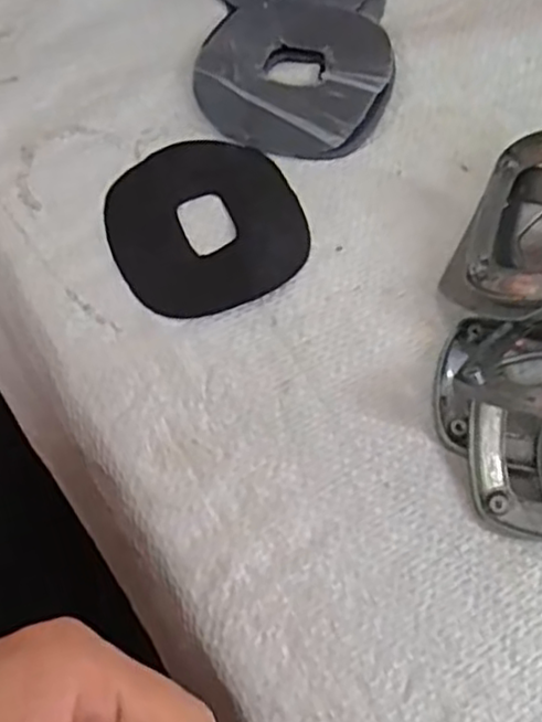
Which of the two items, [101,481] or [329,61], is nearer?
[101,481]

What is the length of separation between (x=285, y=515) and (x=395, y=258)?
11.2 cm

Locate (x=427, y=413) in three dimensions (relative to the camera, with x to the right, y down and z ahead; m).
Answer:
(0.057, 0.019, 0.273)

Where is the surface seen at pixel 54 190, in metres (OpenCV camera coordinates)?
(-0.090, -0.071, 0.314)

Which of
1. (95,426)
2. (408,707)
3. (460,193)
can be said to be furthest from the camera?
(460,193)

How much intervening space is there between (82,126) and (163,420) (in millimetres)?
140

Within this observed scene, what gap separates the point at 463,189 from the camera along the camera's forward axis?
1.030 feet

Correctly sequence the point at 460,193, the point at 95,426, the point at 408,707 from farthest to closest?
the point at 460,193 → the point at 95,426 → the point at 408,707

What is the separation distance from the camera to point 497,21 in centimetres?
34.3

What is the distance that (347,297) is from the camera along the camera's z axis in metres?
0.295

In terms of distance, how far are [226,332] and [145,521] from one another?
0.245 feet

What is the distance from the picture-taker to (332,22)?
1.110ft

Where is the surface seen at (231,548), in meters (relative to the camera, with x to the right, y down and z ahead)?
(-0.013, 0.062, 0.257)

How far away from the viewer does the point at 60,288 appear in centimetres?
29.8

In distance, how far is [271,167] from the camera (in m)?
0.321

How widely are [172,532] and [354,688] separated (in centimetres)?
7.7

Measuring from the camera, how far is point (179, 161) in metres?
0.319

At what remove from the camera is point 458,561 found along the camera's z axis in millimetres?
253

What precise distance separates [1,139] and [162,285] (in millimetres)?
103

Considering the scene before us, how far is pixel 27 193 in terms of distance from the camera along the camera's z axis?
31.4cm

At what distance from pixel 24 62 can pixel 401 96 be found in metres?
0.173

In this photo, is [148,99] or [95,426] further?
[148,99]

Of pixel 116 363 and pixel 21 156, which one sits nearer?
pixel 116 363
